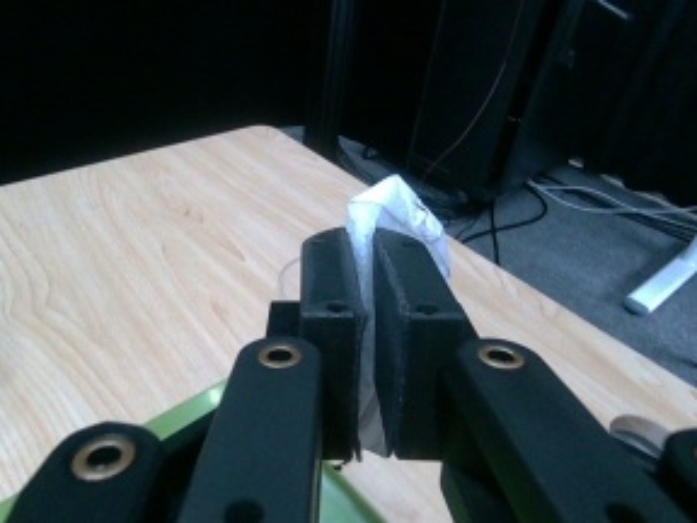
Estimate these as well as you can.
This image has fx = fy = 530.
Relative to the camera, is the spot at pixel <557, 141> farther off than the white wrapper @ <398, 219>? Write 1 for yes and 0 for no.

1

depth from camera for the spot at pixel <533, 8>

132.1 centimetres

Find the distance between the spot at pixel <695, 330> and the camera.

148.2 centimetres

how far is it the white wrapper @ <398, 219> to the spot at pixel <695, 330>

165.4 centimetres

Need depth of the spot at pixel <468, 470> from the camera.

7.4 centimetres

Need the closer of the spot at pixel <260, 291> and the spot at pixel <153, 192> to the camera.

the spot at pixel <260, 291>

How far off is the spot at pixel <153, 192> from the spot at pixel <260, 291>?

19.0 centimetres

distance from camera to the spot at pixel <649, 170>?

200.9 centimetres

